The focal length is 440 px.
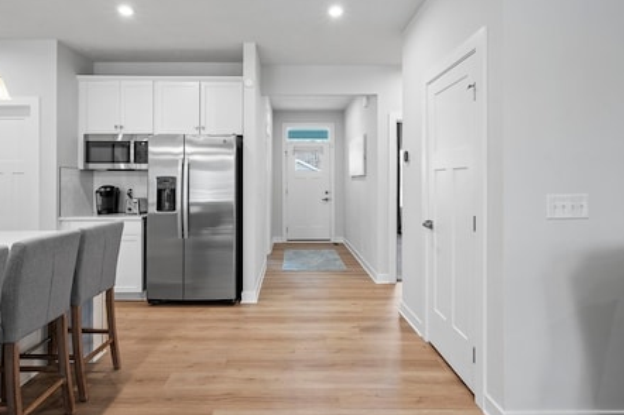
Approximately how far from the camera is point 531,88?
213cm

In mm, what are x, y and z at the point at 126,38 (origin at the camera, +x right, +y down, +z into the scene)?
(-1832, -1665, 4161)

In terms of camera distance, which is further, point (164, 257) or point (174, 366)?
point (164, 257)

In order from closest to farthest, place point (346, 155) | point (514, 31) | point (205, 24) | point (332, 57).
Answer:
point (514, 31) < point (205, 24) < point (332, 57) < point (346, 155)

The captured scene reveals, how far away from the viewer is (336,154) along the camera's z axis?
331 inches

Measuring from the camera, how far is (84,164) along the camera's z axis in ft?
15.2

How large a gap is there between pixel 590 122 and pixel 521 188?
46 cm

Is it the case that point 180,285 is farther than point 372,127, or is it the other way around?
point 372,127

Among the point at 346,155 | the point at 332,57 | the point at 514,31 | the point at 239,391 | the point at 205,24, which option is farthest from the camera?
the point at 346,155

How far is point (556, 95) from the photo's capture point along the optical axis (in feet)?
6.99

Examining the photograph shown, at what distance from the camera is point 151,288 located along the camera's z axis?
441 cm

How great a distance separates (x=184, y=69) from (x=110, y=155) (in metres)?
1.30

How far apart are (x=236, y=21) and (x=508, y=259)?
290 centimetres

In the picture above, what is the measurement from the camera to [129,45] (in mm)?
4392

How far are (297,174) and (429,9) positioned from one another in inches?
216

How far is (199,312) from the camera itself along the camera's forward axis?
4.23 m

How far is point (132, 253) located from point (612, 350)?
158 inches

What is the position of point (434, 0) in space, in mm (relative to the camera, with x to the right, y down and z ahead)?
(867, -1477, 3075)

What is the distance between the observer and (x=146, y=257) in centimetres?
450

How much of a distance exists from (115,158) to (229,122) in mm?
1309

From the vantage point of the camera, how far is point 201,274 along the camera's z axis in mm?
4434

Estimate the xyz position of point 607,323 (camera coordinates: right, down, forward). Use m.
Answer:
(1.40, 0.55, 2.19)

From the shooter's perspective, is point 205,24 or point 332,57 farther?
point 332,57
